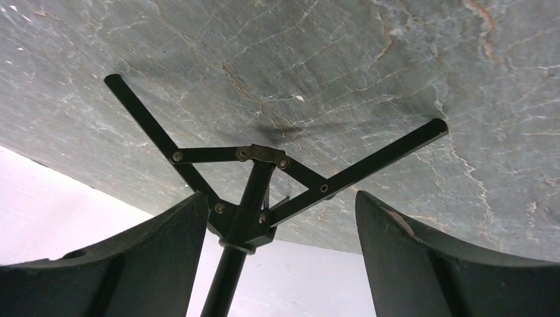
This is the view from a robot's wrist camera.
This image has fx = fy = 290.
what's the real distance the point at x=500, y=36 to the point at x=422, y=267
7.8 cm
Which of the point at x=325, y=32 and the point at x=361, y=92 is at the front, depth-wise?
The point at x=325, y=32
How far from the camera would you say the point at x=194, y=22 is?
12.1 cm
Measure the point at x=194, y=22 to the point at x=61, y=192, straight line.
57.6 cm
